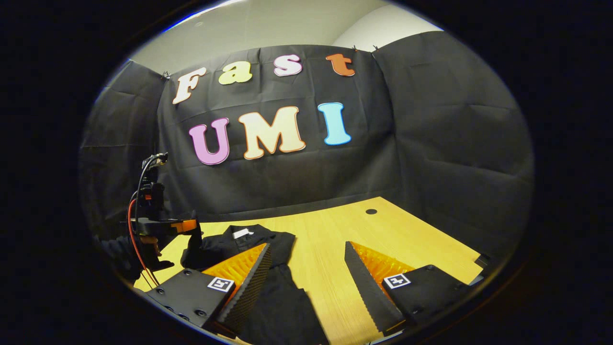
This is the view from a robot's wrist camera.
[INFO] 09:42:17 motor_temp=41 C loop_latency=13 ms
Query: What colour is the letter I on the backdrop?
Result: Light blue.
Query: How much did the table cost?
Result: Can't tell from the photo.
Query: The yellow table at pixel (334,239) or the surface at (222,145): which one is nearer the camera? Answer in a sentence.
Result: The yellow table at pixel (334,239) is closest.
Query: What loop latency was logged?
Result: 13 ms.
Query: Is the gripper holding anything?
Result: No, its jaws are open and empty.
Query: I want to know how far the surface at (353,156) is from the camera. Tell me briefly.
Result: Looks like 921 millimeters.
